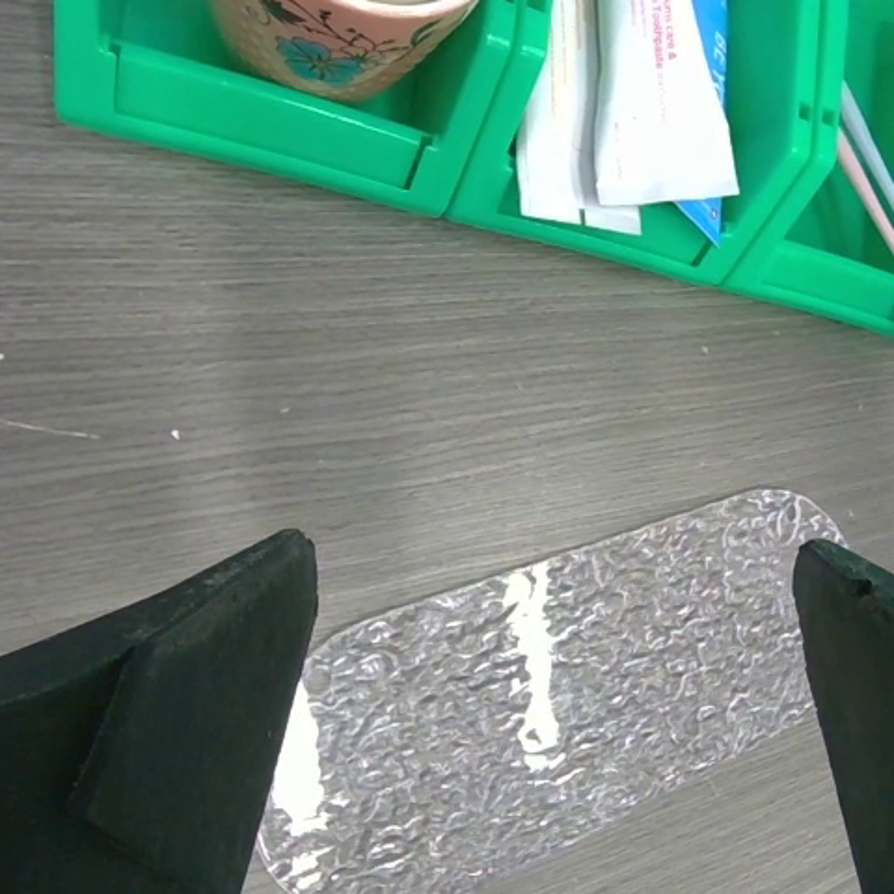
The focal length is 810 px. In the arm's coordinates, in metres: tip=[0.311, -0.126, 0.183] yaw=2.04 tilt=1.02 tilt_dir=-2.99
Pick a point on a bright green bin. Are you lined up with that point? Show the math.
Bright green bin: pixel (157, 88)
Going straight down, the gripper lands at: (350, 528)
Error right in the picture ≈ -0.070 m
Error up in the picture ≈ 0.129 m
Picture right, in the arm's axes = (cos(yaw), sin(yaw)) = (cos(2.04), sin(2.04)) = (-0.452, 0.892)
Picture up, in the arm's axes = (-sin(yaw), cos(yaw)) = (-0.892, -0.452)
Move = error right × picture right + error up × picture up = -0.070 × (-0.452, 0.892) + 0.129 × (-0.892, -0.452) = (-0.083, -0.121) m
New position = tip + move = (0.311, -0.126) + (-0.083, -0.121) = (0.228, -0.247) m
Length of the move = √((-0.083)² + (-0.121)²) = 0.147 m
Lined up (within 0.02 m)? 0.147 ≥ 0.02, so no
